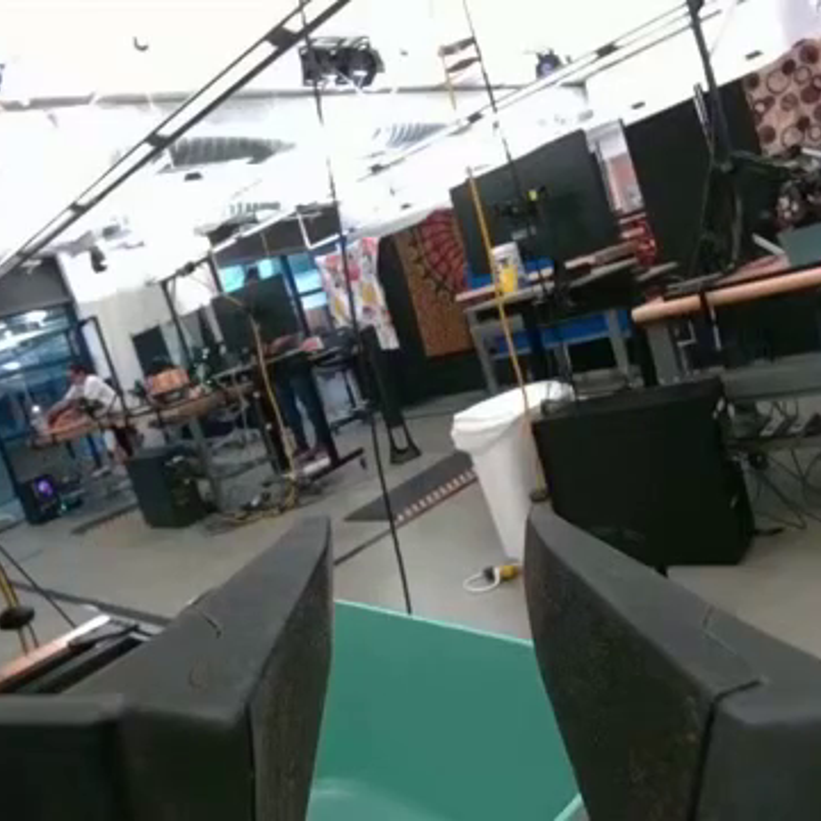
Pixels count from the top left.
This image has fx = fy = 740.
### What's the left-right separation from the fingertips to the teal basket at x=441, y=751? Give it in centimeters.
right: 2.7

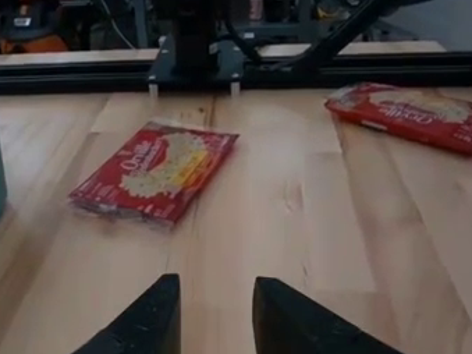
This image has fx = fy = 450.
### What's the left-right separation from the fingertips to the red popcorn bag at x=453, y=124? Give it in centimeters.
right: 25.6

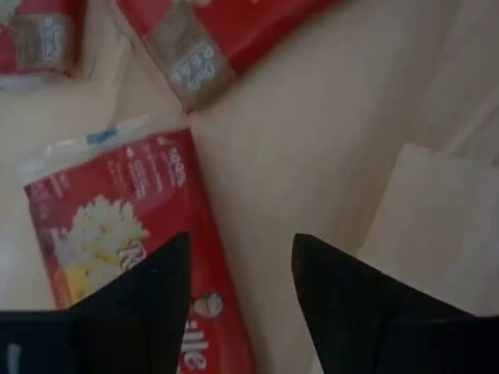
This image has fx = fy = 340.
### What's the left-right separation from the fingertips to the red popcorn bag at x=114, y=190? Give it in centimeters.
left: 5.8

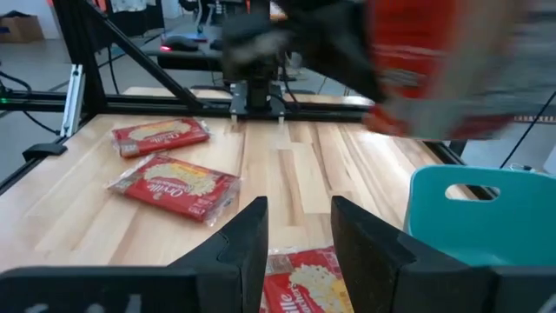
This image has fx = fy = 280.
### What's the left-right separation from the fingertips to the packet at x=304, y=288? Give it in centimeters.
right: 1.9

